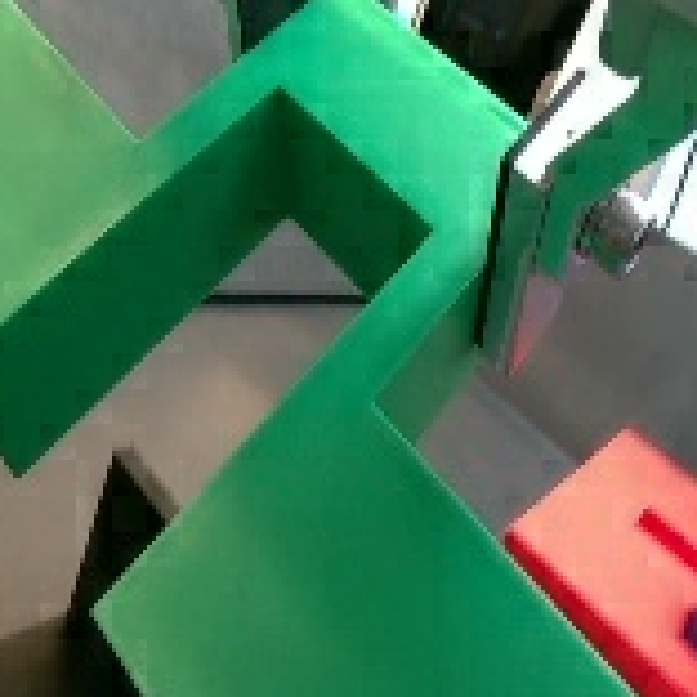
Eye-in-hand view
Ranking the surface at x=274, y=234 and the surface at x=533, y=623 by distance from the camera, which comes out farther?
The surface at x=274, y=234
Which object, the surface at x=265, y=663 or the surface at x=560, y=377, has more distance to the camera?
The surface at x=560, y=377
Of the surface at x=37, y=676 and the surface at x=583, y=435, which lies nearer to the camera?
The surface at x=37, y=676
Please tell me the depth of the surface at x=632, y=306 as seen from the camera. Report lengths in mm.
516 millimeters
